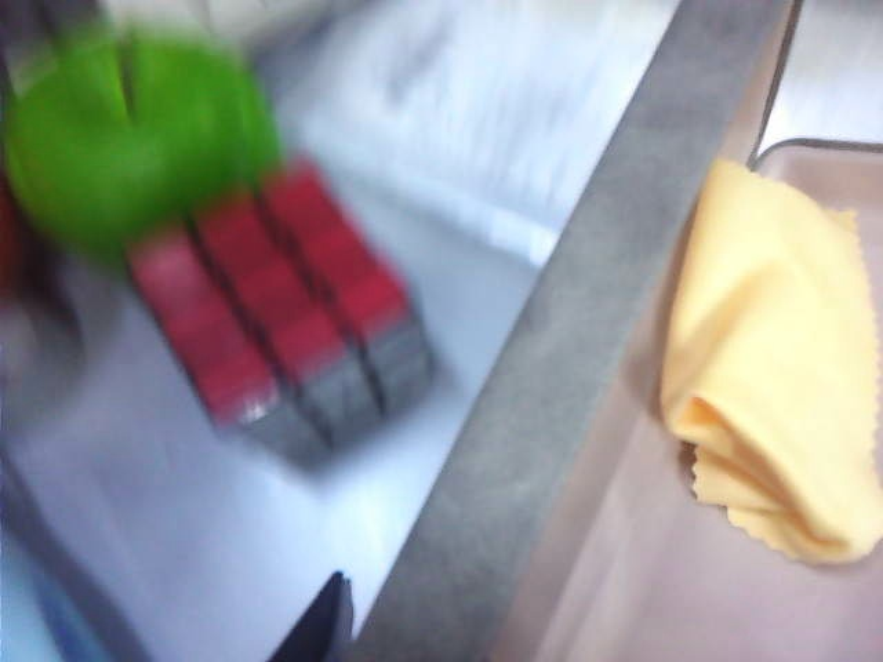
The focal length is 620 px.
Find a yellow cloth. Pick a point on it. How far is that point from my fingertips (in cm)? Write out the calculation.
Where the fingertips would meet: pixel (392, 583), depth ≈ 9.5 cm
Yellow cloth: pixel (770, 368), depth ≈ 12.8 cm
Forward = object depth - fingertip depth = 12.8 - 9.5 = 3.3 cm
Right of the fingertips ≈ 7.4 cm
Down from the fingertips ≈ -3.1 cm
Total distance = √(forward² + right² + down²) = √(3.3² + 7.4² + (-3.1)²) = 8.7 cm
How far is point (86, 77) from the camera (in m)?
0.179
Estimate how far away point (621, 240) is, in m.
0.102
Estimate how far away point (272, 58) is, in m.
0.255
